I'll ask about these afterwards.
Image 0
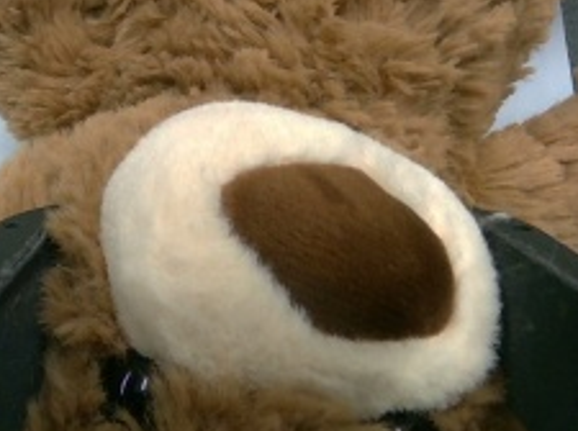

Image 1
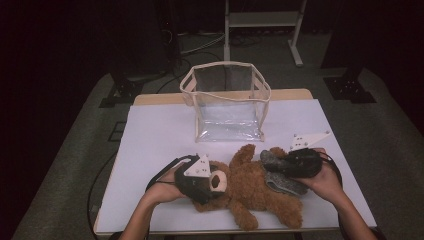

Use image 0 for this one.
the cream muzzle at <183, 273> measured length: 6.2 cm
